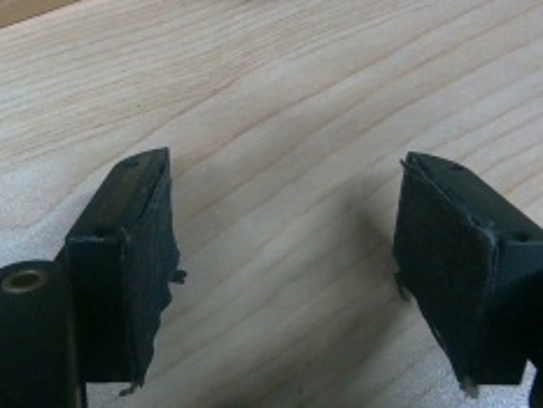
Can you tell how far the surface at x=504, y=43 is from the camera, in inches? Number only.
5.5

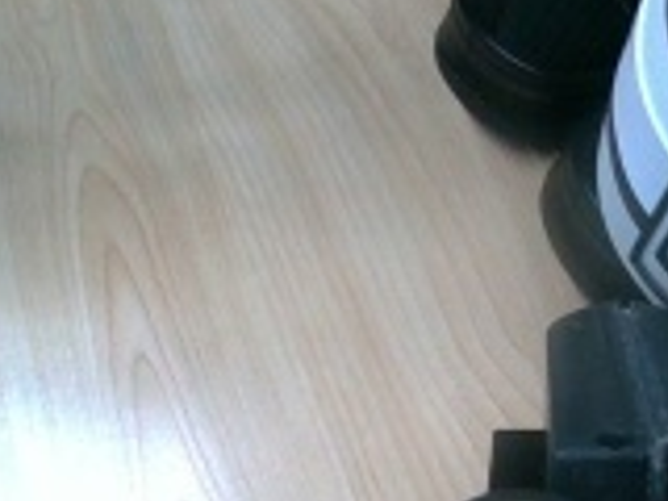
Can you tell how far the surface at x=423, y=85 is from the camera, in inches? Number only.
15.8

